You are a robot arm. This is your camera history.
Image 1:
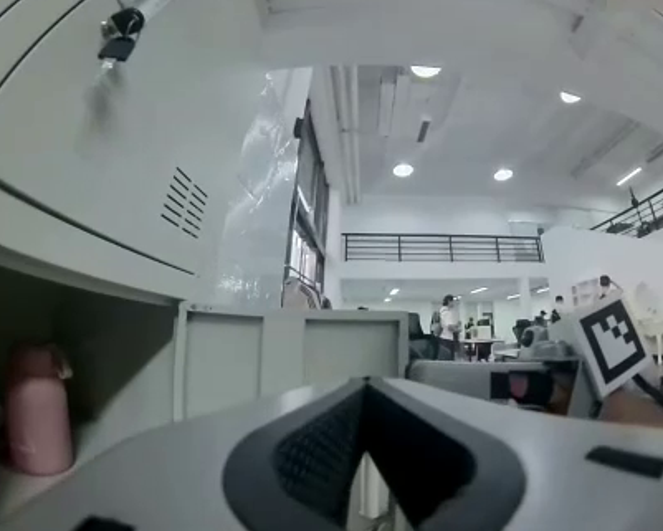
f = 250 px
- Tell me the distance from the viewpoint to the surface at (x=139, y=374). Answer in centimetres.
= 29.1
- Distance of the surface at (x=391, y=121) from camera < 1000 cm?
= yes
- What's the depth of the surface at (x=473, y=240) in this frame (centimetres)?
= 583.3
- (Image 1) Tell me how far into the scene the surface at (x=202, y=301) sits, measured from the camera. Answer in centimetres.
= 29.3
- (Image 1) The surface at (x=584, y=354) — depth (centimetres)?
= 11.5
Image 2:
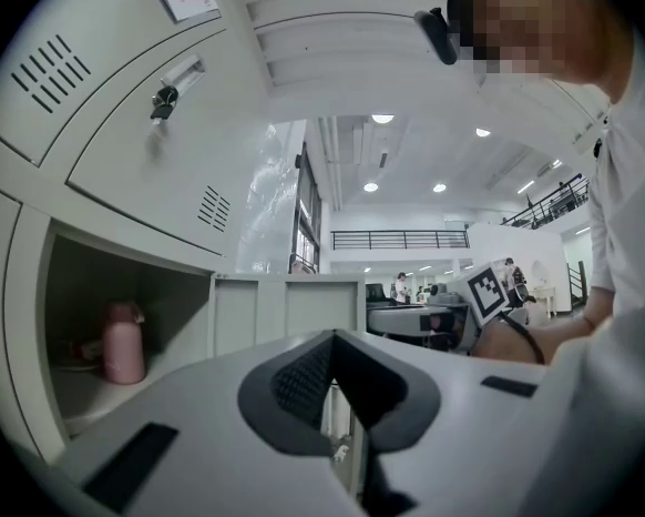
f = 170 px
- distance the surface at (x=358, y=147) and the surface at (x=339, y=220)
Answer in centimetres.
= 298.7
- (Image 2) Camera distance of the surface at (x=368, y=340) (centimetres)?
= 9.1
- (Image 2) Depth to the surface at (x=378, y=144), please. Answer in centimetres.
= 374.8
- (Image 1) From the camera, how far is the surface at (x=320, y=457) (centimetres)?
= 7.5
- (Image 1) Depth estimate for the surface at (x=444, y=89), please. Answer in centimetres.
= 344.4
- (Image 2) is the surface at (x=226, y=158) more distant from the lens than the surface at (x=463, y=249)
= no
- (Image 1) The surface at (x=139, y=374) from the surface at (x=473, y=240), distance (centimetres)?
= 685.4
